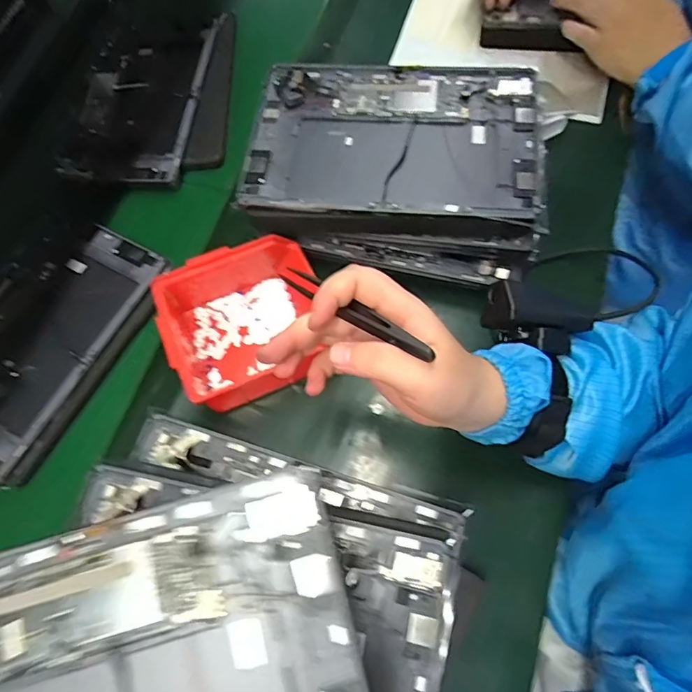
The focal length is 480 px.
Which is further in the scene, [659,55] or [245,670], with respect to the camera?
[659,55]

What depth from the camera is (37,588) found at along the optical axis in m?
0.24

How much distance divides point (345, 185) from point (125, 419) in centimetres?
29.1

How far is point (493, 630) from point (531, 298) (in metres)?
0.27

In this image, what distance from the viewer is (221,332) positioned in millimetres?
460

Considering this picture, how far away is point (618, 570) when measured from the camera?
0.28 metres

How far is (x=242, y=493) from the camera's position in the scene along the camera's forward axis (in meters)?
0.26

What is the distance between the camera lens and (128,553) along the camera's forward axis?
0.25 m

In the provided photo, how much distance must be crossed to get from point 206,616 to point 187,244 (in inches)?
13.86

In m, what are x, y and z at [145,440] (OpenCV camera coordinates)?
(-0.158, 0.075, 0.382)

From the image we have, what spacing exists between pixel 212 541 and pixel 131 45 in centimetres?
61.8

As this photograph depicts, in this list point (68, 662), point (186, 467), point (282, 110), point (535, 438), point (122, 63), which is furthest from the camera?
point (122, 63)

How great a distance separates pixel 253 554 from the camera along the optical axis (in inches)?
9.77

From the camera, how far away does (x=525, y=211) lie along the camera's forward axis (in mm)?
388

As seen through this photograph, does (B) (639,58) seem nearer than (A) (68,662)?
No

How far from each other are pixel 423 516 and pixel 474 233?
23.3 centimetres

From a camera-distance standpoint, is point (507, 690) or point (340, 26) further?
point (340, 26)

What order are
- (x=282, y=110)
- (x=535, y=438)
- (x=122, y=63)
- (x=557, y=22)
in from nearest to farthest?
(x=535, y=438)
(x=282, y=110)
(x=557, y=22)
(x=122, y=63)

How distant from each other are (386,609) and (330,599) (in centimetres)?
8.9

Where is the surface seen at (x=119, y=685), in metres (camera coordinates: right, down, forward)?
(-0.109, 0.163, 0.232)

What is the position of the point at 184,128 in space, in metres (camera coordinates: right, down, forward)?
(-0.181, -0.244, 0.542)

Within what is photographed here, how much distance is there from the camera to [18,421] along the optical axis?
17.40 inches

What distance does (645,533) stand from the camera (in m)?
0.26
